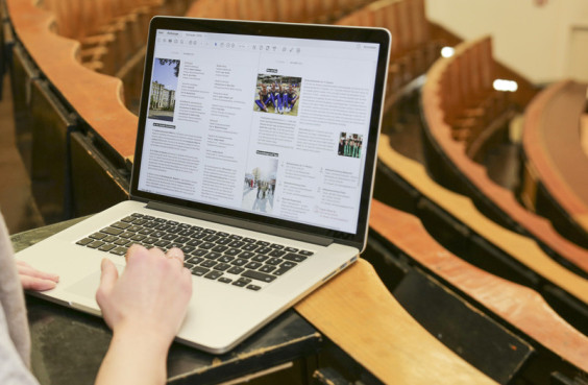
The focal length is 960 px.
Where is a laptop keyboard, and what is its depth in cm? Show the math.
Position in the image: (201, 250)
Endpoints: (76, 242), (305, 259)
Size in pixels = sqrt((305 - 76)^2 + (259 - 242)^2) = 230 px
Real size ≈ 26.2 cm
Distance from the camera = focal length * real size / size in pixels = 960 * 26.2 / 230 = 109.4 cm
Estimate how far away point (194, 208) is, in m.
1.20
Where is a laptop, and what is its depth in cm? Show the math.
Position in the image: (242, 170)
Endpoints: (98, 314), (354, 29)
Size in pixels = sqrt((354 - 98)^2 + (314 - 29)^2) = 383 px
Real size ≈ 45.0 cm
Distance from the camera = focal length * real size / size in pixels = 960 * 45.0 / 383 = 112.8 cm
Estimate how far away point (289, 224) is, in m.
1.13
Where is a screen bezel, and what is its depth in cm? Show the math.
Position in the image: (280, 33)
Endpoints: (145, 69), (376, 148)
Size in pixels = sqrt((376 - 145)^2 + (148 - 69)^2) = 244 px
Real size ≈ 28.5 cm
Distance from the camera = focal length * real size / size in pixels = 960 * 28.5 / 244 = 112.1 cm
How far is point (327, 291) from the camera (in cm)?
103.5
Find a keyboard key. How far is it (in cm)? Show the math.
Position in the image: (259, 275)
Endpoints: (241, 274), (274, 279)
Size in pixels = sqrt((274 - 241)^2 + (279 - 274)^2) = 33 px
Real size ≈ 3.6 cm
Distance from the camera = focal length * real size / size in pixels = 960 * 3.6 / 33 = 104.7 cm
